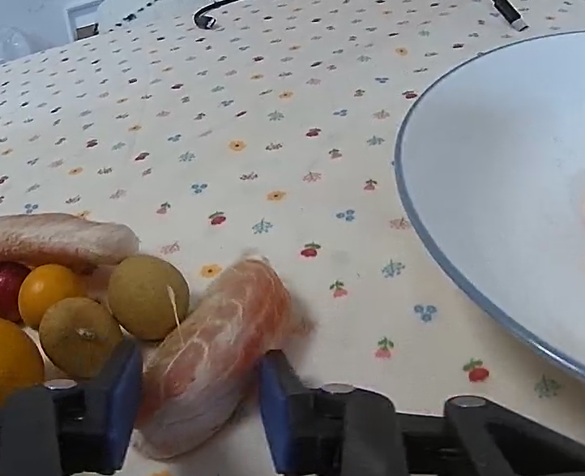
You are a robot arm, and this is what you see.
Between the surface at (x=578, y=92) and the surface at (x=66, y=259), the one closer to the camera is the surface at (x=66, y=259).
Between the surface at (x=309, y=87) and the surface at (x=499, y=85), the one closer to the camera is the surface at (x=499, y=85).
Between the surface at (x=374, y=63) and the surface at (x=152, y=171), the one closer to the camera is the surface at (x=152, y=171).
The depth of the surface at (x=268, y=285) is 172 millimetres.
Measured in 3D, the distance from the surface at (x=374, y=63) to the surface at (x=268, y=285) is 209 millimetres.
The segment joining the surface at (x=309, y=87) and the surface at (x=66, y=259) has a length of 180 millimetres.
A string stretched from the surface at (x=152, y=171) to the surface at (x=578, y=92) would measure 201 millimetres.
